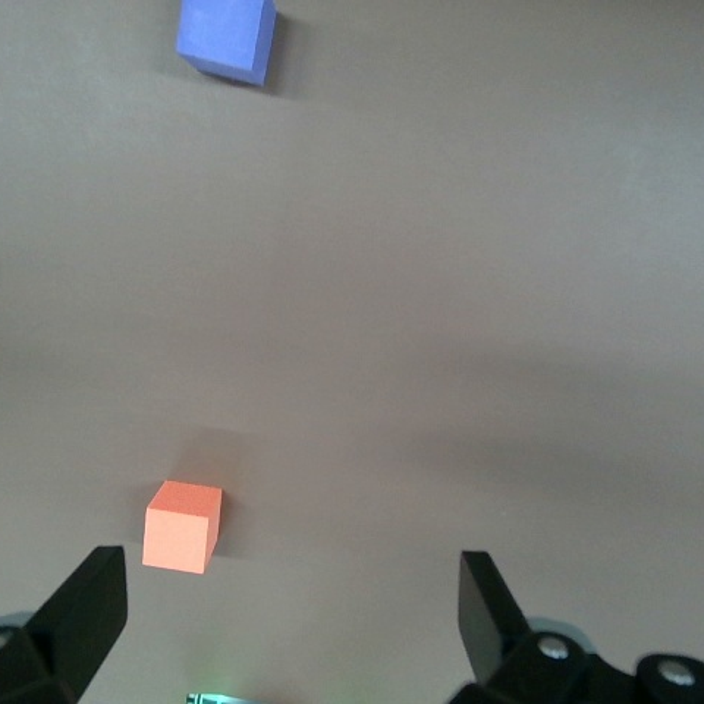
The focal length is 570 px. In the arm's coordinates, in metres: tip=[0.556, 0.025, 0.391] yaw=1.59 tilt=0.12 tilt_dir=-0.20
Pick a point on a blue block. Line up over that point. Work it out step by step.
Blue block: at (225, 35)
Where the gripper would land: (330, 321)
Gap right in the image ≈ -0.074 m
Gap up in the image ≈ 0.231 m
Image right, in the arm's axes = (cos(yaw), sin(yaw)) = (cos(1.59), sin(1.59)) = (-0.019, 1.000)
Image up, in the arm's axes = (-sin(yaw), cos(yaw)) = (-1.000, -0.019)
Move = gap right × image right + gap up × image up = -0.074 × (-0.019, 1.000) + 0.231 × (-1.000, -0.019) = (-0.230, -0.078) m
Target = tip + move = (0.556, 0.025) + (-0.230, -0.078) = (0.326, -0.053) m
Distance to move = √((-0.230)² + (-0.078)²) = 0.243 m
Lined up before the move (within 0.02 m)? 0.243 ≥ 0.02, so no
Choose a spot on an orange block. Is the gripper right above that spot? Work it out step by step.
Orange block: at (182, 514)
Where the gripper would land: (330, 321)
Gap right in the image ≈ -0.141 m
Gap up in the image ≈ -0.174 m
Image right, in the arm's axes = (cos(yaw), sin(yaw)) = (cos(1.59), sin(1.59)) = (-0.019, 1.000)
Image up, in the arm's axes = (-sin(yaw), cos(yaw)) = (-1.000, -0.019)
Move = gap right × image right + gap up × image up = -0.141 × (-0.019, 1.000) + (-0.174) × (-1.000, -0.019) = (0.177, -0.138) m
Target = tip + move = (0.556, 0.025) + (0.177, -0.138) = (0.733, -0.113) m
Distance to move = √(0.177² + (-0.138)²) = 0.224 m
Lined up (within 0.02 m)? 0.224 ≥ 0.02, so no
